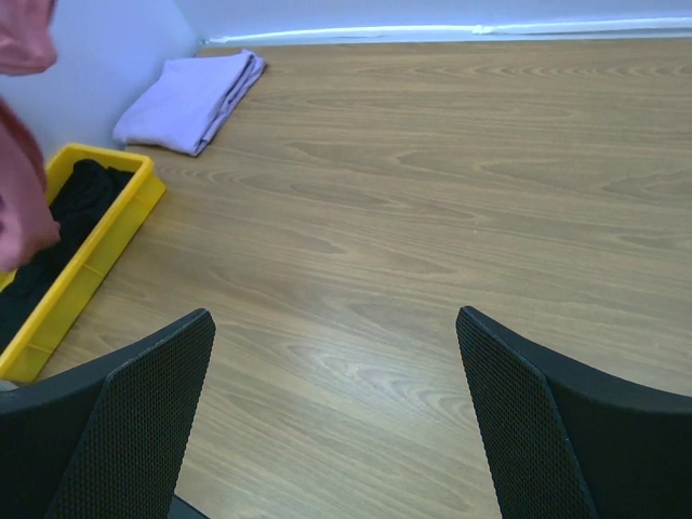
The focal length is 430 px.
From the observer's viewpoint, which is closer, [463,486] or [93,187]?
[463,486]

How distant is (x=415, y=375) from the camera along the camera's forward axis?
0.417 meters

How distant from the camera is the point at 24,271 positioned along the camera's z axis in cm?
61.7

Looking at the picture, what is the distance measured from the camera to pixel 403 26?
0.699 metres

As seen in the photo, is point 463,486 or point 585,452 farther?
point 463,486

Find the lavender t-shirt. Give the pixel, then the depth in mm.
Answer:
(196, 95), 746 mm

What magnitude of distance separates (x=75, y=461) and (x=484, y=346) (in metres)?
0.101

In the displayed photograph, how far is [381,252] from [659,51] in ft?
1.378

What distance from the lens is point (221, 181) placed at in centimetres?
64.5

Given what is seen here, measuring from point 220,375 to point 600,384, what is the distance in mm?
457

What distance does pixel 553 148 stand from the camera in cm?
49.3

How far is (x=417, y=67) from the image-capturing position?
2.082 ft

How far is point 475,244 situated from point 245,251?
28.9 centimetres

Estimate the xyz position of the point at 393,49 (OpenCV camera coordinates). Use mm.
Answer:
(71, -338, 673)

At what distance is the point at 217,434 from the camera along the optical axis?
0.449 metres

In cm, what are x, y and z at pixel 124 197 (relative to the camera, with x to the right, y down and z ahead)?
(-32.2, -9.4, 61.3)

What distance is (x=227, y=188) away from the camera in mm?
631
